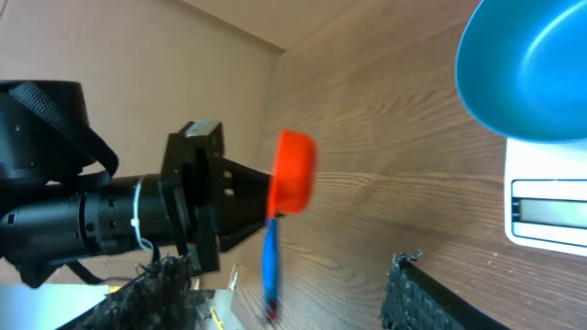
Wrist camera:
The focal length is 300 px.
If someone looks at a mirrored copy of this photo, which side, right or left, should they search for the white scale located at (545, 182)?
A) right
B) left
B) left
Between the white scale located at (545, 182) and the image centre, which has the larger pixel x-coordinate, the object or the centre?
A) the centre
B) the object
B) the object
